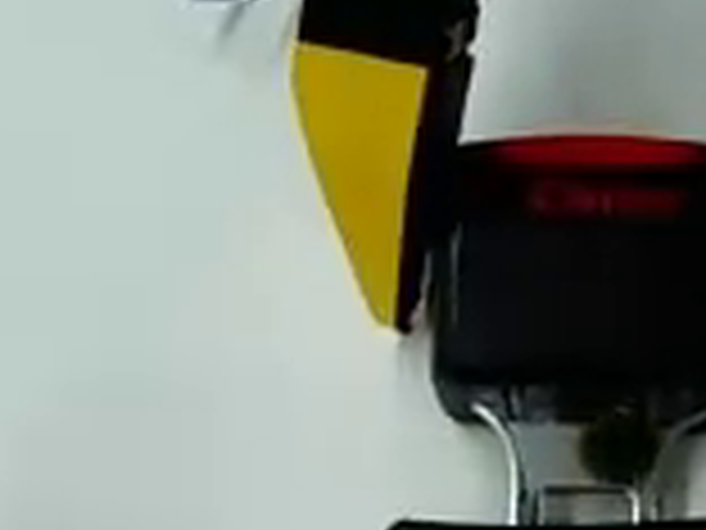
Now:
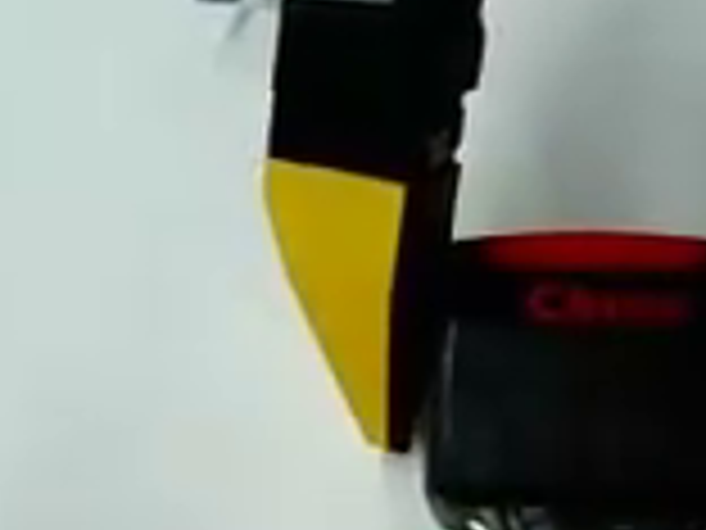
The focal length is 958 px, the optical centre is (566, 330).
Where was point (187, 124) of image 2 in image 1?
[181, 120]
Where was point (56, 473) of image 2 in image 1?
[52, 472]
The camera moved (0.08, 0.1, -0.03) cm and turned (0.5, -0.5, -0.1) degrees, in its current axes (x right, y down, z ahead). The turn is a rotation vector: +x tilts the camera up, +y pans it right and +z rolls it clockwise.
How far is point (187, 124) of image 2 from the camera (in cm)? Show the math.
Match in image 1: (181, 120)
Lens distortion: too large to triangulate
Depth ≈ 19.3 cm
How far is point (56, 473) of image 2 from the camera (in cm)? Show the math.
Match in image 1: (52, 472)
Lens distortion: too large to triangulate
Depth ≈ 15.2 cm
